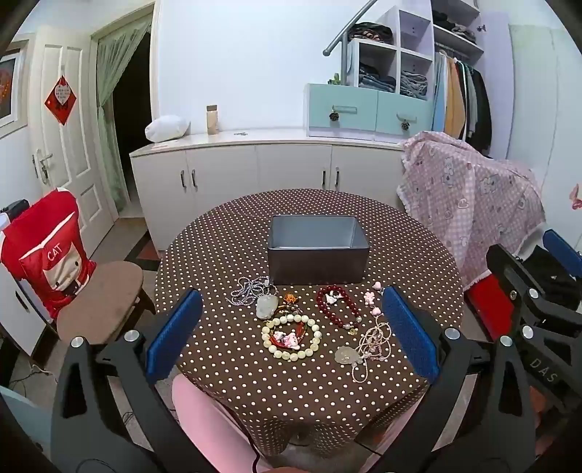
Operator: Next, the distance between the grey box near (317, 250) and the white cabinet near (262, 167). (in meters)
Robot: 0.880 meters
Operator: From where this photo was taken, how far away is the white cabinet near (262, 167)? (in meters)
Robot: 1.092 meters
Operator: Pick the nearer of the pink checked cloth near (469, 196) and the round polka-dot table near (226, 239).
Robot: The round polka-dot table
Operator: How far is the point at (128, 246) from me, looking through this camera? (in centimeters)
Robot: 149.7 centimeters
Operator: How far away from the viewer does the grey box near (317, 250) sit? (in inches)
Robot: 11.5 inches
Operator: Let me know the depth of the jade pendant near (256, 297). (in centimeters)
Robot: 30.1 centimeters
